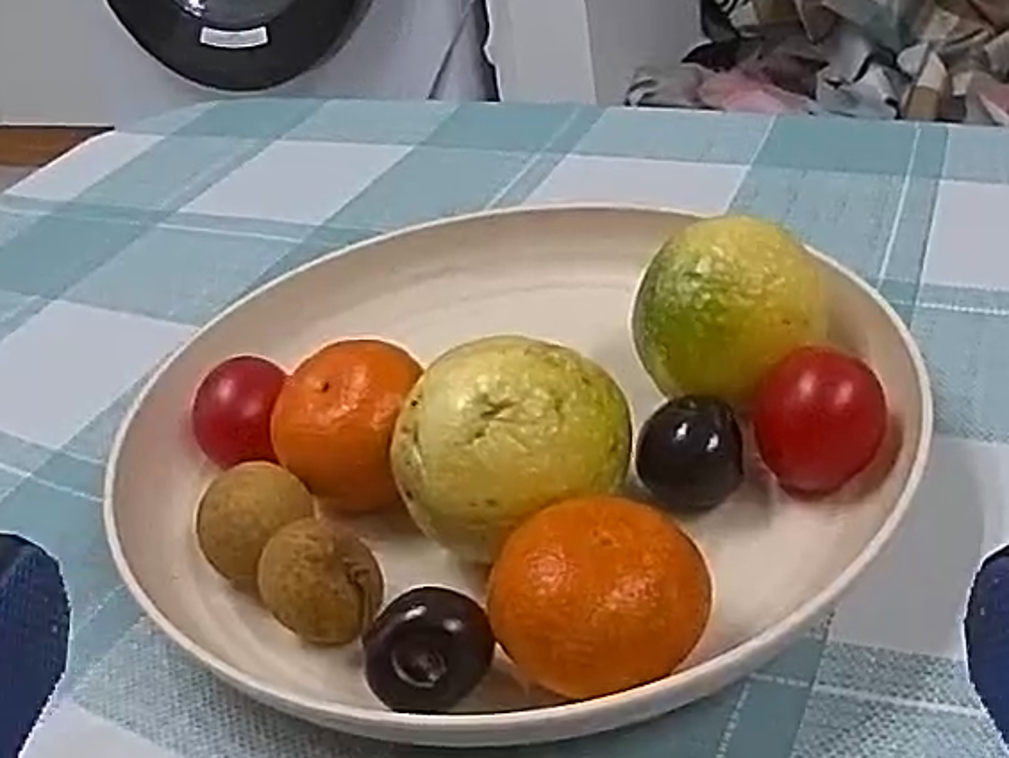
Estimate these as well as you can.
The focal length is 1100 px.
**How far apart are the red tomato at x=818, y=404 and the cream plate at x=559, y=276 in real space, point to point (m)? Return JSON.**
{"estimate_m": 0.119}

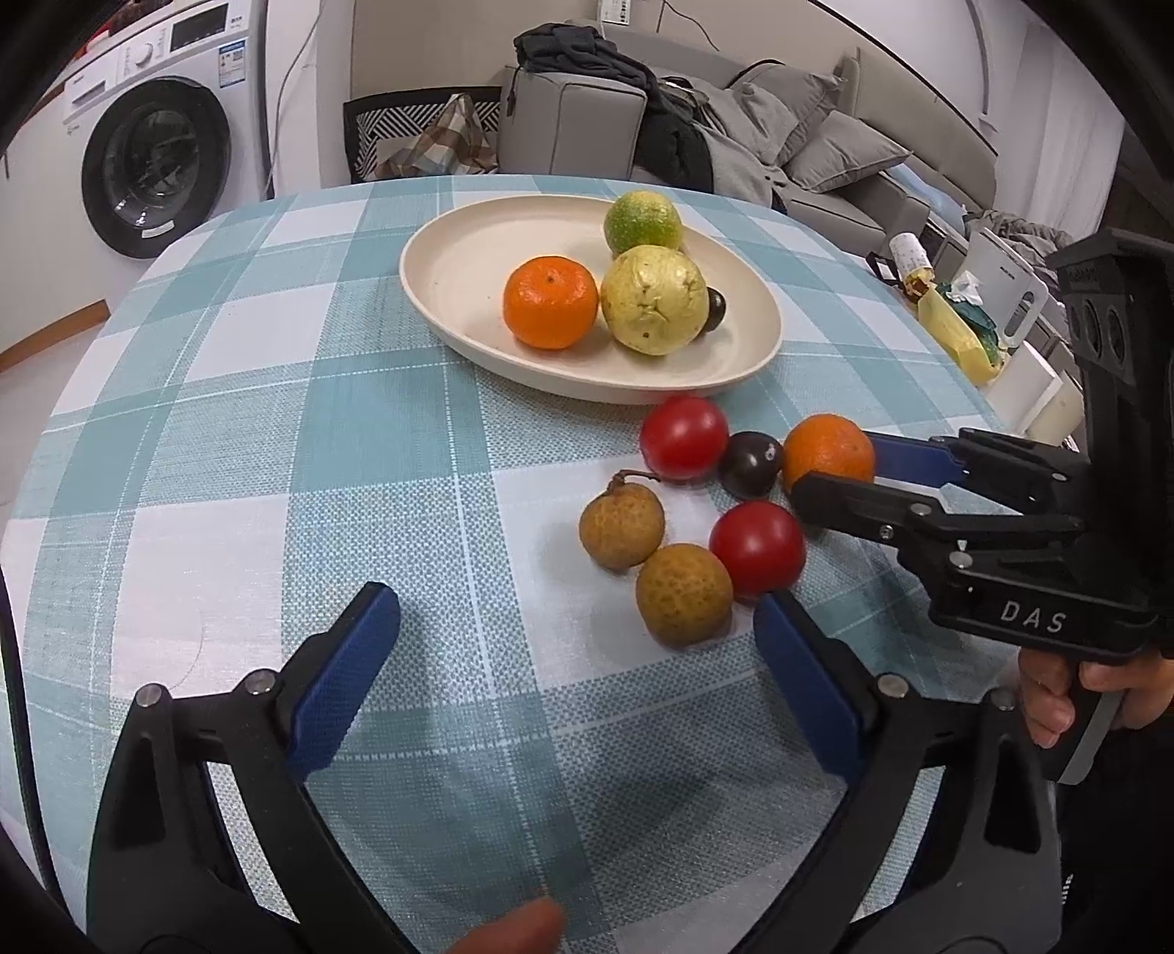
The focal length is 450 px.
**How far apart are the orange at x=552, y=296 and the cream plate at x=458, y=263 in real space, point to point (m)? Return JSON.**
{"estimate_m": 0.092}

